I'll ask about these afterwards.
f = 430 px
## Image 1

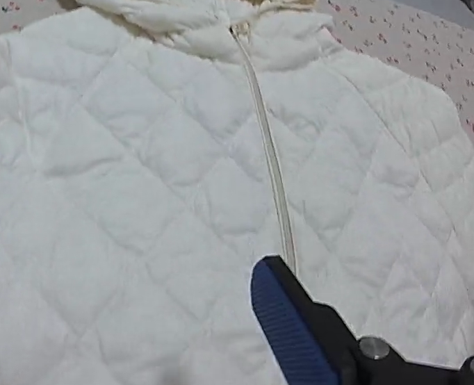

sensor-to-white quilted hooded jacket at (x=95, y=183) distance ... 0.22 m
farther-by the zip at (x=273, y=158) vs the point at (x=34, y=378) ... 0.11 m
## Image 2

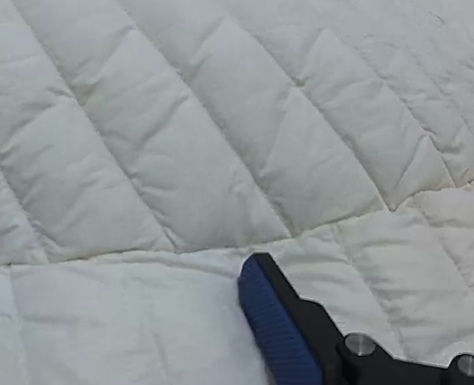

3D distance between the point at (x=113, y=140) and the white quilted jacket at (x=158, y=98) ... 0.02 m
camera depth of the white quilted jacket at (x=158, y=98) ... 0.13 m
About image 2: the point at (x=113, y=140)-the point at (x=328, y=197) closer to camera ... the point at (x=113, y=140)
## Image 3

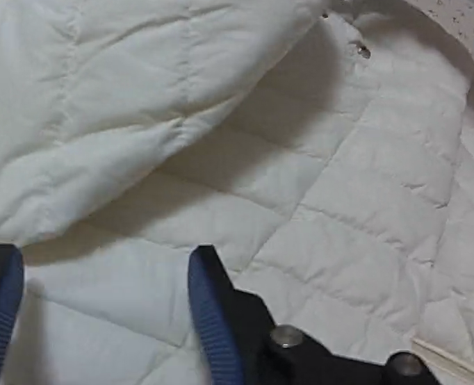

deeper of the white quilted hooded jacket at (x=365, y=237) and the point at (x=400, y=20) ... the point at (x=400, y=20)
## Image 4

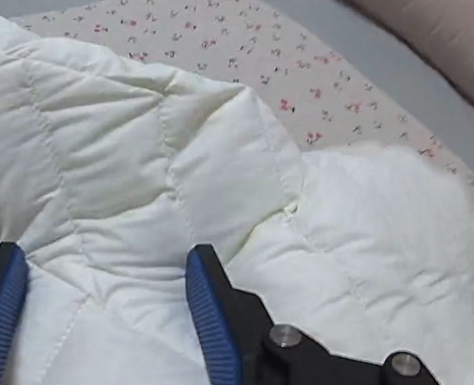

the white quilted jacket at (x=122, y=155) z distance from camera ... 0.12 m
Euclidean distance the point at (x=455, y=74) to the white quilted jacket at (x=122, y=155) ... 0.52 m
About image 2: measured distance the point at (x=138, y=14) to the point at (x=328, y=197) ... 0.09 m
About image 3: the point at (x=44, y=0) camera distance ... 0.13 m
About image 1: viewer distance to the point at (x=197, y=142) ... 0.26 m
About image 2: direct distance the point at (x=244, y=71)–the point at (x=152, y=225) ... 0.06 m
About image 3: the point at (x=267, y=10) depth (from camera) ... 0.14 m
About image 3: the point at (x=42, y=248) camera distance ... 0.14 m
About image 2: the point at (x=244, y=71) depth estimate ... 0.14 m
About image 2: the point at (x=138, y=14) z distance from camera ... 0.14 m
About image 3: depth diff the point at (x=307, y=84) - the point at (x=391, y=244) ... 0.04 m
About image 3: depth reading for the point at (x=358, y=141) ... 0.20 m
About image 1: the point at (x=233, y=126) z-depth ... 0.27 m
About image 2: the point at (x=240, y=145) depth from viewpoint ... 0.13 m
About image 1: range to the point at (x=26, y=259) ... 0.19 m
